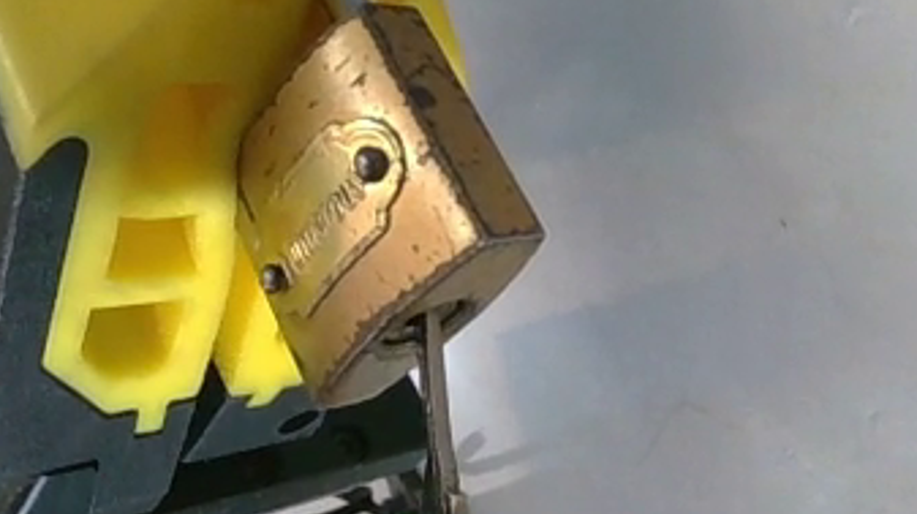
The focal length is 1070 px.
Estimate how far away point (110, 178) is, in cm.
9.5
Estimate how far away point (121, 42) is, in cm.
9.0
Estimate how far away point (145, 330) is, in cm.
11.2
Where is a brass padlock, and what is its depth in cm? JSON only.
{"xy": [385, 213], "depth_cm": 9.2}
